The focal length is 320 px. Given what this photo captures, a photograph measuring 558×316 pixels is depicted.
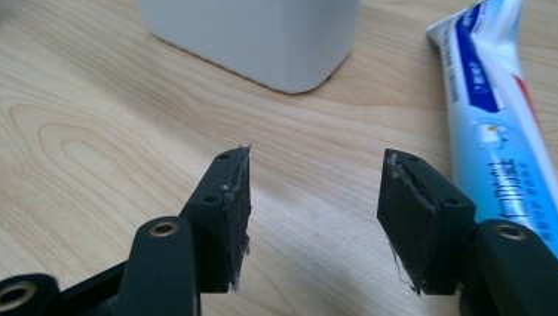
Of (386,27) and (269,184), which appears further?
(386,27)

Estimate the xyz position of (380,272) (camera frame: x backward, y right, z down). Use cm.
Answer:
(-12.8, 4.1, 4.6)

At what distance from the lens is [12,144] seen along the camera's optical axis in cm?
18.1

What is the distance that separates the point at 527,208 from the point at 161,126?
171 millimetres

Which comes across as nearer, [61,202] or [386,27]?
[61,202]

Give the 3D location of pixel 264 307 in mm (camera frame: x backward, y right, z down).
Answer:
(-124, -5, 58)

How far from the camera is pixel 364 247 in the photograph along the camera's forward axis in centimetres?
13.5

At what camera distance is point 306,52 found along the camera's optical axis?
0.538 ft

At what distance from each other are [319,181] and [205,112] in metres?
0.08

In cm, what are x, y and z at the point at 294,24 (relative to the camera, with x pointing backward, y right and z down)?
(-15.0, 0.7, -6.2)

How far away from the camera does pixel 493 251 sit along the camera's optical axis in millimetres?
60

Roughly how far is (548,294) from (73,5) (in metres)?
0.34

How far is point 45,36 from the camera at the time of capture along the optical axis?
24.2cm

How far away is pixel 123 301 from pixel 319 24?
143mm

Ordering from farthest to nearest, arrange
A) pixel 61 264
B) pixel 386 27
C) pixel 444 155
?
pixel 386 27, pixel 444 155, pixel 61 264

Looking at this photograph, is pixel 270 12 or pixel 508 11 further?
pixel 508 11

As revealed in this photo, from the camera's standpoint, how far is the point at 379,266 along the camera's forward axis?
0.13 meters

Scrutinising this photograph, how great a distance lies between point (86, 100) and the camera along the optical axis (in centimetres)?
19.9

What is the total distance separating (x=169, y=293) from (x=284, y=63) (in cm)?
13.9

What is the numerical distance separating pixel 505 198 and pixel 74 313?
0.411ft

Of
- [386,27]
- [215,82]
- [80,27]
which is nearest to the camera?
[215,82]

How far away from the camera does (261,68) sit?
0.596 ft

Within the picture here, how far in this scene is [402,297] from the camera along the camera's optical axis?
0.12 meters
